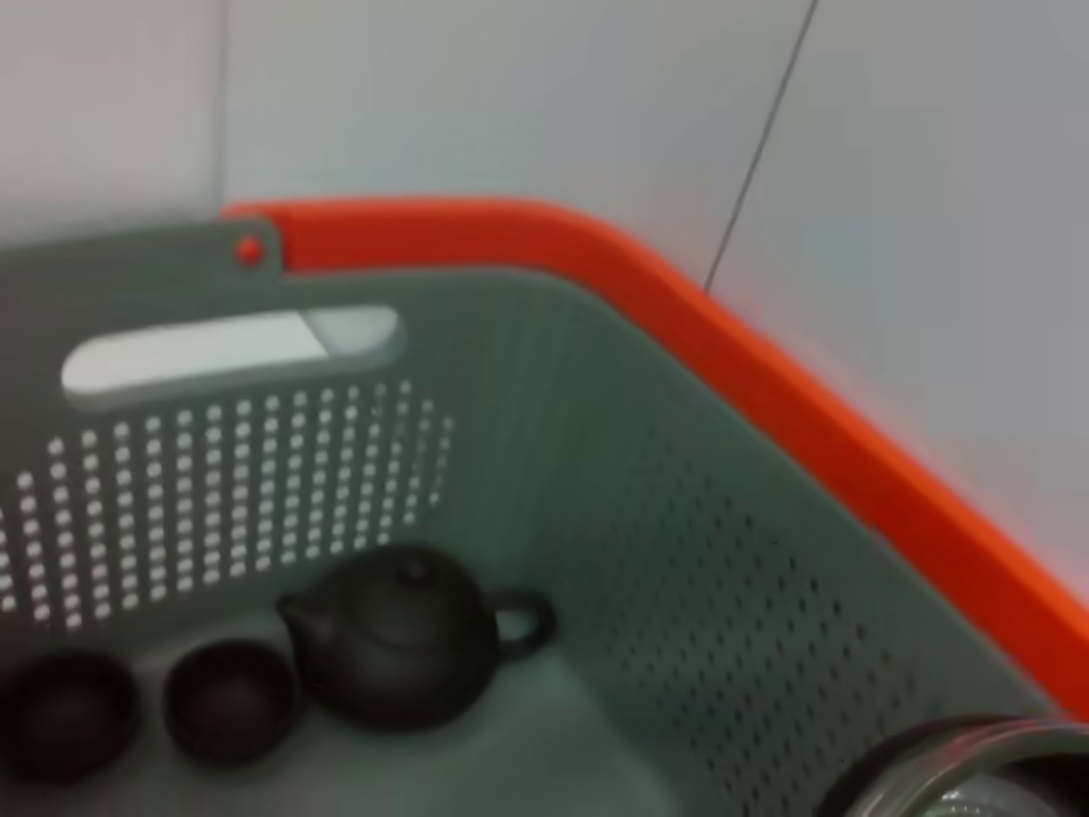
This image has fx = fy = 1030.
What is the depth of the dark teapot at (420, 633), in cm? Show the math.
True size ≈ 7.1 cm
Opposite edges: (373, 550), (464, 710)
Apparent size = √((464 − 373)² + (710 − 550)²) = 184 px
Depth = focal length × true size ÷ apparent size = 1030 × 7.1 ÷ 184 = 39.7 cm
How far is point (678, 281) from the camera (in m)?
0.343
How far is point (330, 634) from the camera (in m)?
0.377
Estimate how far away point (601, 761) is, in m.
0.407
